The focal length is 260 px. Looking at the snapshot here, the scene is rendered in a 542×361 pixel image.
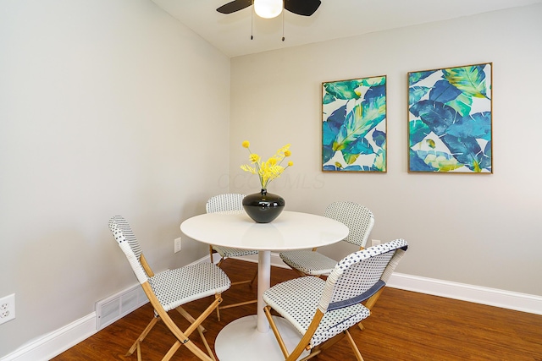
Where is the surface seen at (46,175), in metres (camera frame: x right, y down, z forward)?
(-1.29, -0.03, 1.48)

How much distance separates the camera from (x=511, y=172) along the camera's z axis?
2135 mm

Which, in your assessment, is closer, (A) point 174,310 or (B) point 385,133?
(A) point 174,310

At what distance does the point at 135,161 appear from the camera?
2.03 metres

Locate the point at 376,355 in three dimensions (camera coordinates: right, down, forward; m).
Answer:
(0.64, 1.06, 1.57)

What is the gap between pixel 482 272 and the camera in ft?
7.34

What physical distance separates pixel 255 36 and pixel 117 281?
2566 millimetres

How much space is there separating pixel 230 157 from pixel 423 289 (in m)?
2.45

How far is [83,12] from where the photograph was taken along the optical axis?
164cm

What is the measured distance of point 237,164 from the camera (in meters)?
3.19

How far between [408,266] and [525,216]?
99cm

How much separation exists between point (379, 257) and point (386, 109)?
1.89 m

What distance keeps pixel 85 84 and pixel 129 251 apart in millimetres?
1188

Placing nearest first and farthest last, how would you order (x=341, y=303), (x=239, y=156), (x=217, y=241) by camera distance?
(x=341, y=303), (x=217, y=241), (x=239, y=156)

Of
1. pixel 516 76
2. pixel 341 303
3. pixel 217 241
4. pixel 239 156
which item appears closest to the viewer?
pixel 341 303

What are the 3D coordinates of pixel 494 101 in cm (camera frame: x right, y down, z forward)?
(186, -67, 216)

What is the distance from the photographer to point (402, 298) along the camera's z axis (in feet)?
7.50

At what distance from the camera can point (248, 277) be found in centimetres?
265

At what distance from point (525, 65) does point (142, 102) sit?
309 centimetres

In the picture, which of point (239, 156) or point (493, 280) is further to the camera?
point (239, 156)

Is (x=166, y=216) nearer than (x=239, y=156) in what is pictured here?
Yes

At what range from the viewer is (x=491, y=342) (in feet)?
5.61

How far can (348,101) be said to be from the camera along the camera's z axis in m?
2.62
